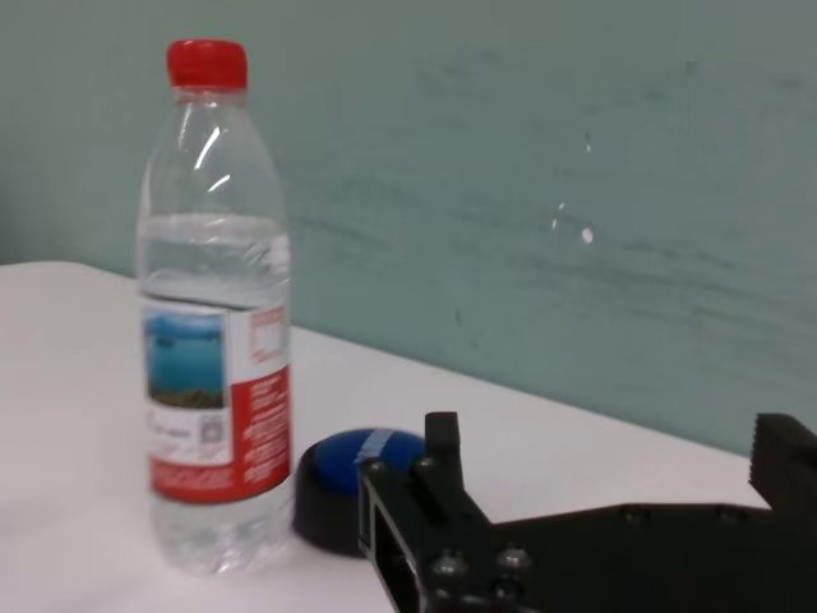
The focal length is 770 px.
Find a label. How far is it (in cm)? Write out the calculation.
Location: (217, 369)
Edges: (214, 308), (221, 502)
Apparent size = sqrt((221 - 214)^2 + (502 - 308)^2) = 194 px
Actual size ≈ 8.4 cm
Distance from the camera = focal length * actual size / apparent size = 770 * 8.4 / 194 = 33.3 cm
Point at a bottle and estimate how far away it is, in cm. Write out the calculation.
Location: (211, 239)
Edges: (211, 40), (215, 572)
Apparent size = sqrt((215 - 211)^2 + (572 - 40)^2) = 532 px
Actual size ≈ 22.4 cm
Distance from the camera = focal length * actual size / apparent size = 770 * 22.4 / 532 = 32.4 cm
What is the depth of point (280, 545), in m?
0.358
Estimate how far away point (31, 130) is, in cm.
100.1
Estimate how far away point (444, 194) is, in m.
0.600
